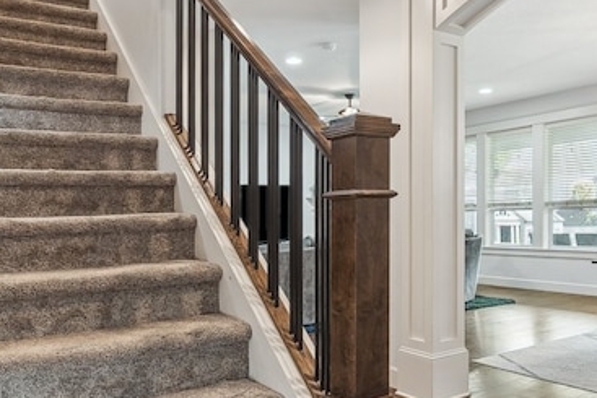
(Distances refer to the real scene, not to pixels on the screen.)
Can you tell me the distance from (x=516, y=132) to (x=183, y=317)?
716 centimetres

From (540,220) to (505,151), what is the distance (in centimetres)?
118

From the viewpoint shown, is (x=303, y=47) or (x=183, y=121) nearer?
(x=183, y=121)

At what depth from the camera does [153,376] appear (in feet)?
5.40

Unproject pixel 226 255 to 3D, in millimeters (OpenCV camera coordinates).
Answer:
(-241, 197, 1973)

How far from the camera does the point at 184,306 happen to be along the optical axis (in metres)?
1.94

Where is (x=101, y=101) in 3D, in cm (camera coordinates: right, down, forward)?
(-95, -47, 291)

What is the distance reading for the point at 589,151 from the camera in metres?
7.10

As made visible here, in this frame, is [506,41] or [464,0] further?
[506,41]

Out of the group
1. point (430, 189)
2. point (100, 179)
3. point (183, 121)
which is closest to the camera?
point (100, 179)

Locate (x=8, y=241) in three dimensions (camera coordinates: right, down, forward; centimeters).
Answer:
(-92, 14, 189)

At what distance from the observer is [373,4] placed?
12.4 ft

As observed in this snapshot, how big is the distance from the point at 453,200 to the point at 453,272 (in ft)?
1.36

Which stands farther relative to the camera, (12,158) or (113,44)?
(113,44)

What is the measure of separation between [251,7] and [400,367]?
2873 mm

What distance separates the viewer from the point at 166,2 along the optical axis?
2.78 meters

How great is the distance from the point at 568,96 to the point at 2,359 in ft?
24.4

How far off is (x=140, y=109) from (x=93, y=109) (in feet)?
0.72

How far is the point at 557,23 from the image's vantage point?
4626 mm

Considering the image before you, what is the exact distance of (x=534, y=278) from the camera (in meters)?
7.69

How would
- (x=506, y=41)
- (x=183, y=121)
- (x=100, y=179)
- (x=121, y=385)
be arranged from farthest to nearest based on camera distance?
(x=506, y=41)
(x=183, y=121)
(x=100, y=179)
(x=121, y=385)

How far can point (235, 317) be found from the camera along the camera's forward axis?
6.22 ft

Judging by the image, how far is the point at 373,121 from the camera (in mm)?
1411
